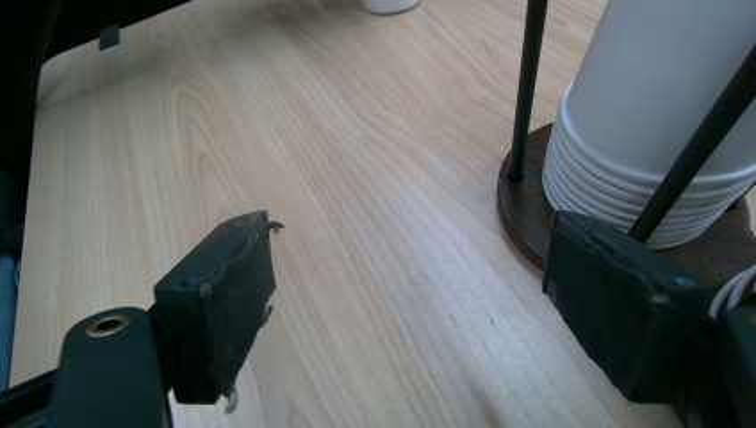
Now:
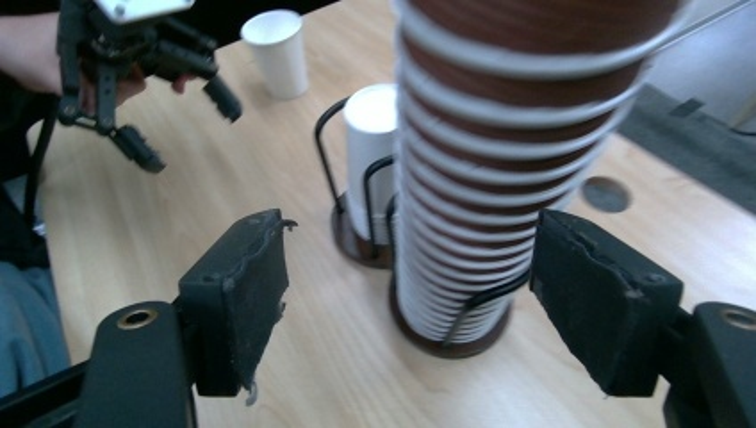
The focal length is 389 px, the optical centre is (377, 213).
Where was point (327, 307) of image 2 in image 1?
[513, 383]
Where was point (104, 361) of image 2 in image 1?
on the gripper
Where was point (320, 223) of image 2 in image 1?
[471, 201]
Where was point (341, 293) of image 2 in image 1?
[540, 351]
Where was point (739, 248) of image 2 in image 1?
out of view
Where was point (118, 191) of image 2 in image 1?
[135, 142]
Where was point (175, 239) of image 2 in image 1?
[210, 219]
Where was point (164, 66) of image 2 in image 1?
out of view
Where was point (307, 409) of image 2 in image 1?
out of view
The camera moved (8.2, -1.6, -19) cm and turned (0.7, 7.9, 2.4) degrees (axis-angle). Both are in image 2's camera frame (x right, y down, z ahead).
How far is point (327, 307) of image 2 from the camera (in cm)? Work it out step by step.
Same point in image 1: (513, 383)
Lens distortion: small
Corrected for the turn = (513, 383) rotated by (-0.7, -7.9, -2.4) degrees = (463, 377)
Parallax in x = 463 − 327 = 136 px
Pixels from centre = 463 − 377 = 86 px
Depth = (focal length × move right − pixels from centre × move ahead) ÷ parallax = (389 × 8.2 − 86 × (-19)) ÷ 136 = (3189.8 − (-1634)) ÷ 136 = 4823.8 ÷ 136 = 35.5 cm
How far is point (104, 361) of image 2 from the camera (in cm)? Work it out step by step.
Same point in image 1: it moves with the camera, so can't triangulate
Estimated depth ≈ 5.5 cm
